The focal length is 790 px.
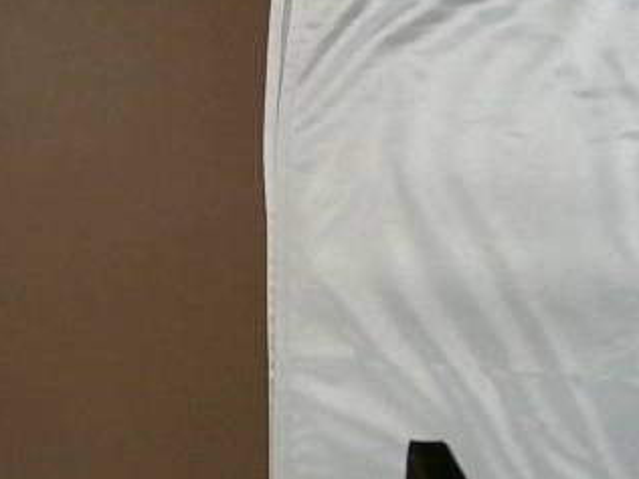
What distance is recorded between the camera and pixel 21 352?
24.48 inches

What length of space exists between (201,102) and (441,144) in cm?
19.2

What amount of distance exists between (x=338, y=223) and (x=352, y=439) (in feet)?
0.585

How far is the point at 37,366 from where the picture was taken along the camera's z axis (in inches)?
24.60

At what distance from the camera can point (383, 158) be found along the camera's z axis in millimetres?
624

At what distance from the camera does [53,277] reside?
61.6cm

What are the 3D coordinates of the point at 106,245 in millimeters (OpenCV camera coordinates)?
(-171, 5, 616)

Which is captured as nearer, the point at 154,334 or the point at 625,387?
the point at 154,334

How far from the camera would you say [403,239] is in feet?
2.087

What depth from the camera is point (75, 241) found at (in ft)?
2.011

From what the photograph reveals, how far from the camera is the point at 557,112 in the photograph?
24.82 inches

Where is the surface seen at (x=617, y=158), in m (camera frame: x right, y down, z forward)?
(0.232, -0.065, 0.641)

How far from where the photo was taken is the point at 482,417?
665mm

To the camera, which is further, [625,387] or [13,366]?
[625,387]

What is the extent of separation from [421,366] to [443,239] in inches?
4.13

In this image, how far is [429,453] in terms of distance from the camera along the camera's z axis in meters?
0.150

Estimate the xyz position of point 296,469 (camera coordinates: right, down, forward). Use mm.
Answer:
(-21, 188, 659)

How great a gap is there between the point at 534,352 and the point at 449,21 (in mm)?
273

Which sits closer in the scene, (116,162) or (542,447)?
(116,162)

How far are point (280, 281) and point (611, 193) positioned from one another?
27.0 cm

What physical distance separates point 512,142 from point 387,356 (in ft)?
0.646
